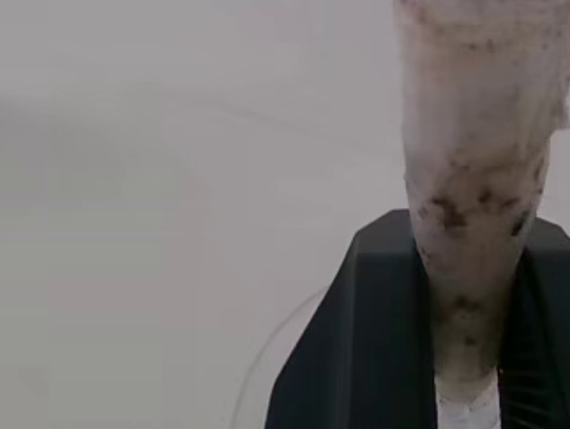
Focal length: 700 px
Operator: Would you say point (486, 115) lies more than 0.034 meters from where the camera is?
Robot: Yes
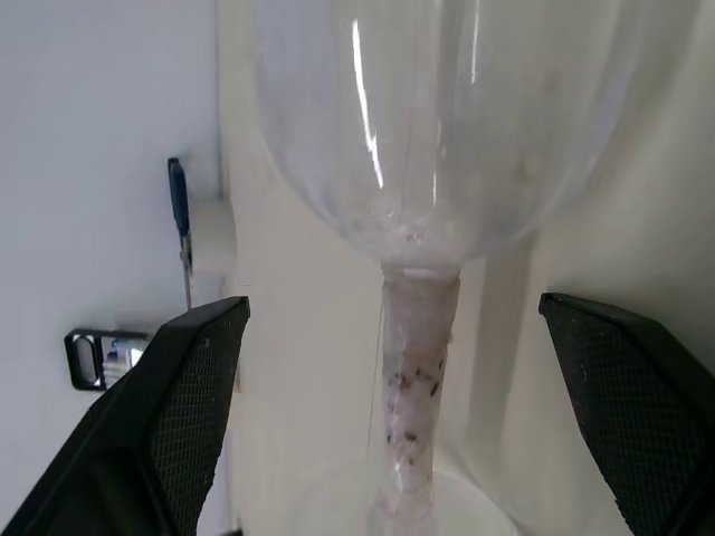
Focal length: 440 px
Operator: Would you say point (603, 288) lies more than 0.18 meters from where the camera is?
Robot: No
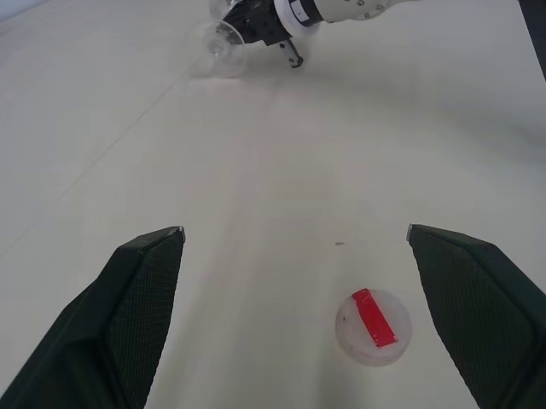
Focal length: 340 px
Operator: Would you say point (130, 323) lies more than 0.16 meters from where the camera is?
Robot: No
